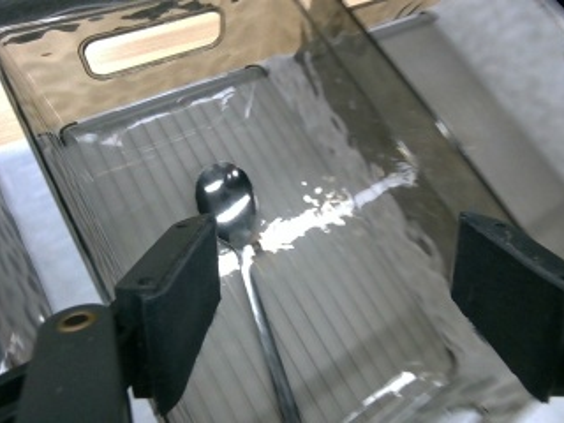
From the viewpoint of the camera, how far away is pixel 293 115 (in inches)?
11.10

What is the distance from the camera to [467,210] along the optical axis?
0.198 m

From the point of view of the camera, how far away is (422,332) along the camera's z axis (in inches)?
9.23

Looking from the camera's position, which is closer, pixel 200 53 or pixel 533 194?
pixel 200 53

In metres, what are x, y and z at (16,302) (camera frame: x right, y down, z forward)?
(-0.114, 0.039, 0.171)

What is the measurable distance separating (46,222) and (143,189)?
0.055 m

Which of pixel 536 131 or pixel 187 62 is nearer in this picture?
pixel 187 62

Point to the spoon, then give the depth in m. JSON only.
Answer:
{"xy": [233, 230], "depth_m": 0.231}

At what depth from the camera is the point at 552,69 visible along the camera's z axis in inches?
10.80

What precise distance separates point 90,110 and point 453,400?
27.4cm

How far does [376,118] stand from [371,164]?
32 mm

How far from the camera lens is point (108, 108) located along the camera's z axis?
255 millimetres

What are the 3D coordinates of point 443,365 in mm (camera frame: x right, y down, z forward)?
(99, 95, 228)

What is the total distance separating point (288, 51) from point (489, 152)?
0.178 m

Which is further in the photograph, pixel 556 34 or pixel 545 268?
pixel 556 34

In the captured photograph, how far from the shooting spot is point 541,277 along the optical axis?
0.067 metres

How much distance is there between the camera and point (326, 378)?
0.217m

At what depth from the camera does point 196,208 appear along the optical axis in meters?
0.243
